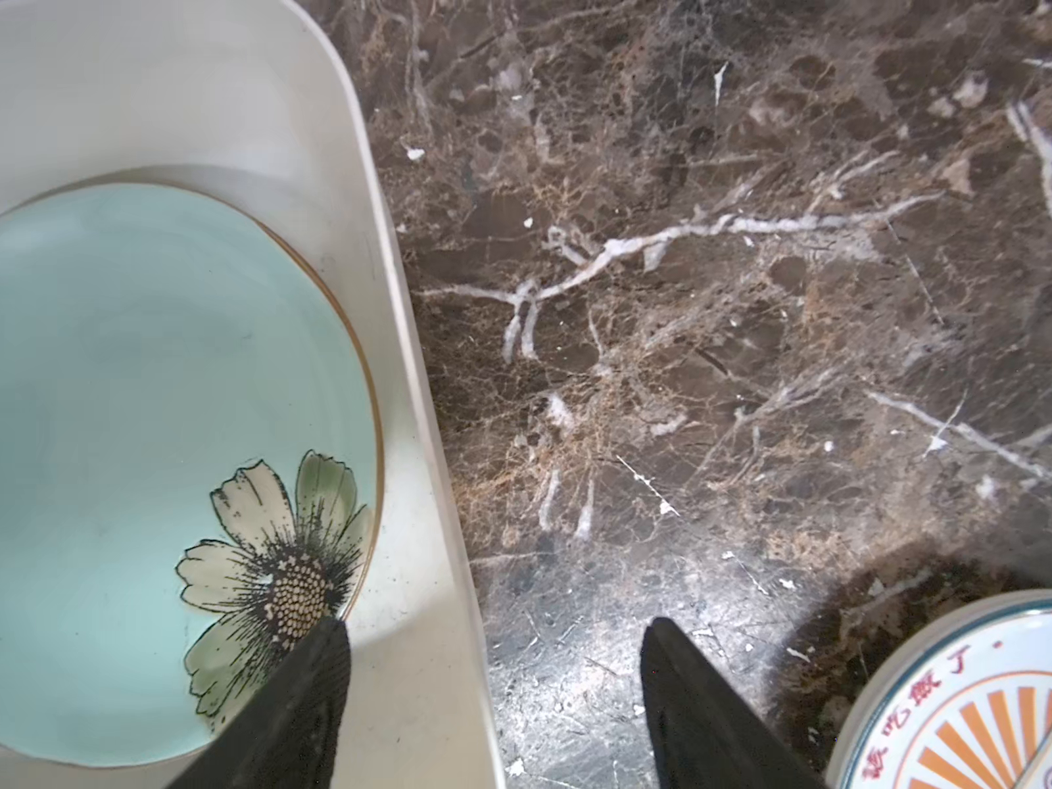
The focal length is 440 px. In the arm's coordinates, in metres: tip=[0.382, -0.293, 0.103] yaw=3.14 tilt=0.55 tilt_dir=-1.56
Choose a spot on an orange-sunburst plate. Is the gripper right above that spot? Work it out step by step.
Orange-sunburst plate: at (994, 704)
Spot straight below the gripper: (491, 543)
Gap right in the image: about 0.195 m
Gap up in the image: about -0.057 m
Image right, in the arm's axes = (cos(yaw), sin(yaw)) = (cos(3.14), sin(3.14)) = (-1.000, 0.002)
Image up, in the arm's axes = (-sin(yaw), cos(yaw)) = (-0.002, -1.000)
Move = gap right * image right + gap up * image up = 0.195 * (-1.000, 0.002) + (-0.057) * (-0.002, -1.000) = (-0.195, 0.057) m
New position = tip + move = (0.382, -0.293) + (-0.195, 0.057) = (0.187, -0.236) m
Length of the move = sqrt((-0.195)^2 + 0.057^2) = 0.203 m
Lined up (within 0.02 m)? 0.203 >= 0.02, so no
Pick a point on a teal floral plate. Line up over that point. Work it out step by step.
Teal floral plate: at (106, 444)
Spot straight below the gripper: (491, 543)
Gap right in the image: about -0.162 m
Gap up in the image: about 0.039 m
Image right, in the arm's axes = (cos(yaw), sin(yaw)) = (cos(3.14), sin(3.14)) = (-1.000, 0.002)
Image up, in the arm's axes = (-sin(yaw), cos(yaw)) = (-0.002, -1.000)
Move = gap right * image right + gap up * image up = -0.162 * (-1.000, 0.002) + 0.039 * (-0.002, -1.000) = (0.162, -0.039) m
New position = tip + move = (0.382, -0.293) + (0.162, -0.039) = (0.544, -0.332) m
Length of the move = sqrt(0.162^2 + (-0.039)^2) = 0.167 m
Lined up already (within 0.02 m)? 0.167 >= 0.02, so no
